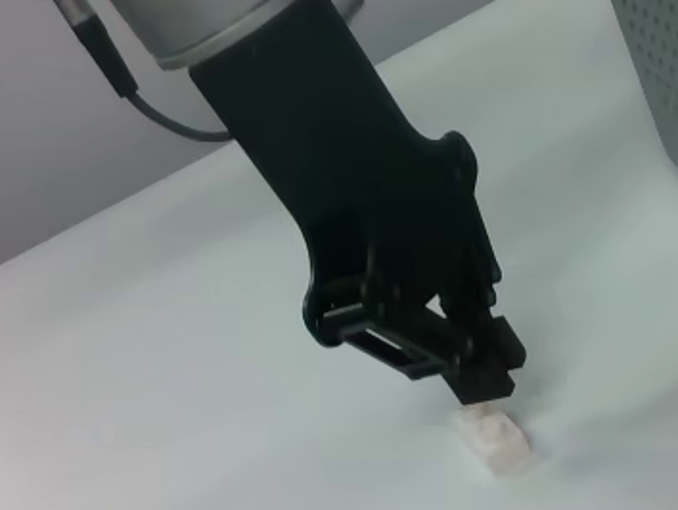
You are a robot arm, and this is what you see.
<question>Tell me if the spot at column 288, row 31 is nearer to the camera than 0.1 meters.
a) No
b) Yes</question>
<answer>a) No</answer>
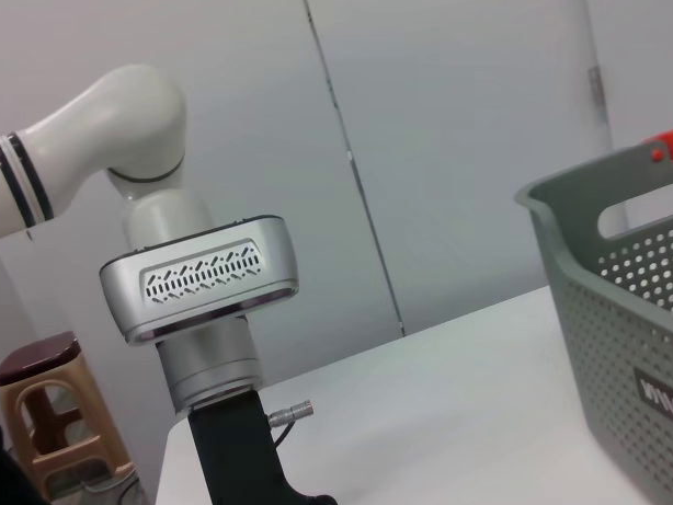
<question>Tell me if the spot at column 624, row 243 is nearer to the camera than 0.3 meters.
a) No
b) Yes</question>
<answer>a) No</answer>
